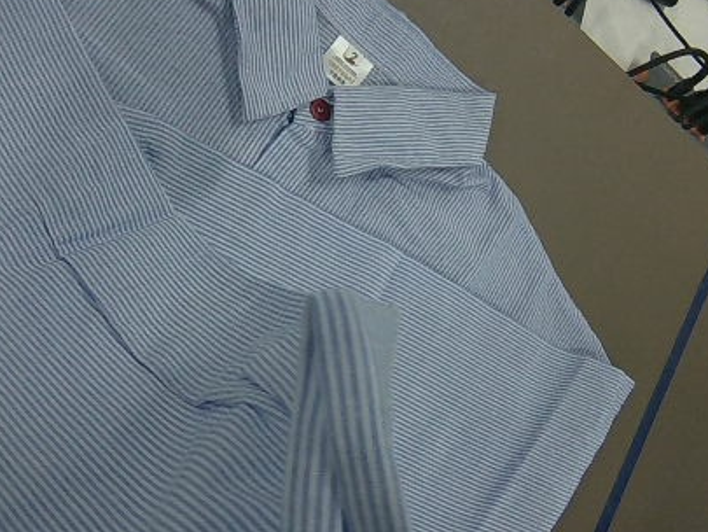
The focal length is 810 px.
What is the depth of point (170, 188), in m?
0.400
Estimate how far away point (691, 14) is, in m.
0.723
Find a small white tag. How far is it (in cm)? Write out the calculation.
Position in the image: (347, 65)
Opposite edges: (329, 51), (360, 81)
Apparent size = √((360 - 329)² + (81 - 51)²) = 43 px
Real size ≈ 2.4 cm
Depth = focal length × real size / apparent size = 810 × 2.4 / 43 = 45.2 cm
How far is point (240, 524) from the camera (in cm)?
23.8
